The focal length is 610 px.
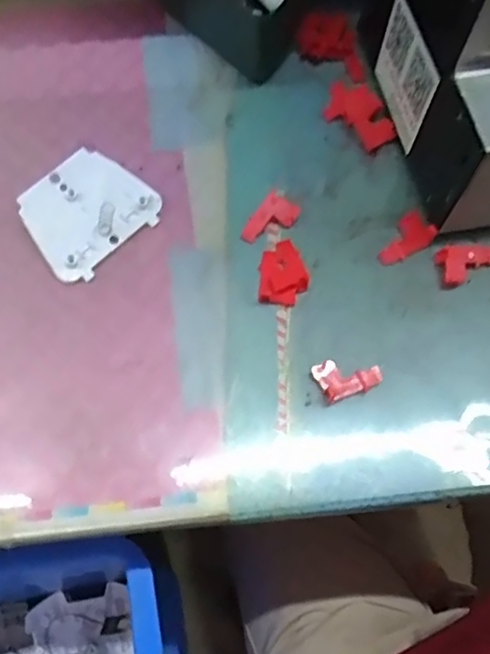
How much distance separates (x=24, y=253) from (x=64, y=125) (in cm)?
10.6

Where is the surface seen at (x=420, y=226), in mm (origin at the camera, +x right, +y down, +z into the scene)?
(110, -61, 403)

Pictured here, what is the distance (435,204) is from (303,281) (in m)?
0.096

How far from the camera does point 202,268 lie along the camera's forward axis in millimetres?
388

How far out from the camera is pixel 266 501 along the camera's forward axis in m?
0.329

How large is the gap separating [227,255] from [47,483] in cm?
17.7

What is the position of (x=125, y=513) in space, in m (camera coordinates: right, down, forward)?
(-0.066, 0.104, 0.323)

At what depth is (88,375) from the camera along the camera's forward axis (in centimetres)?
36.1

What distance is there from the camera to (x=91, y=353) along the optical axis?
14.47 inches

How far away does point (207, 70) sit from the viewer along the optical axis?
1.518 ft

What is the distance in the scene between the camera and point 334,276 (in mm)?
392

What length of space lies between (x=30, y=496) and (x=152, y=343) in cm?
11.4

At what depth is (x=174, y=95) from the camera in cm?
44.8

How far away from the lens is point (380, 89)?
460 millimetres

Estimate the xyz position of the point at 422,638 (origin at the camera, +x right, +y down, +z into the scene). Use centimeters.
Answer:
(13.1, 23.4, 44.1)

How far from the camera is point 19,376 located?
0.354 meters

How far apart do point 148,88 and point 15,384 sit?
0.237 meters

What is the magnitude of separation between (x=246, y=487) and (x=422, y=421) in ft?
0.355
